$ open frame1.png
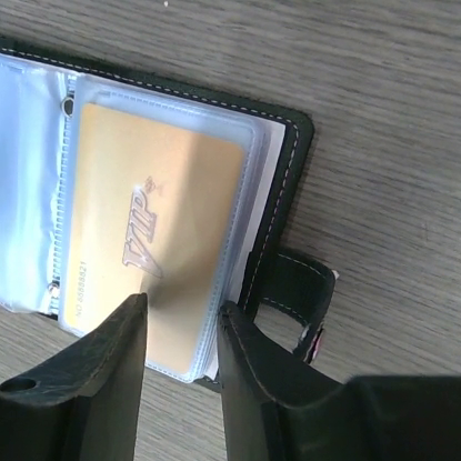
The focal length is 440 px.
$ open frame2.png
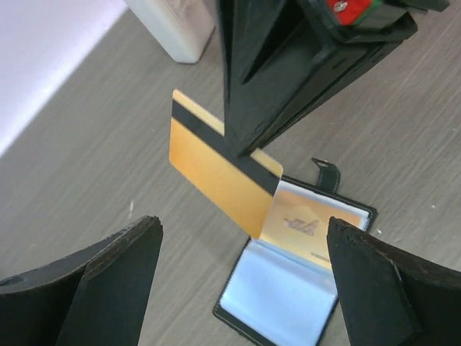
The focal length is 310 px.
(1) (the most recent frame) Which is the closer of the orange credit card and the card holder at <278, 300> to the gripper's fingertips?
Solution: orange credit card
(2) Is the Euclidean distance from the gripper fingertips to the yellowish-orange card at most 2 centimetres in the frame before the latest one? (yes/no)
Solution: No
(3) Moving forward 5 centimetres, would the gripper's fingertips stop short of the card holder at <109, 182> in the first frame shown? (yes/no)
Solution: No
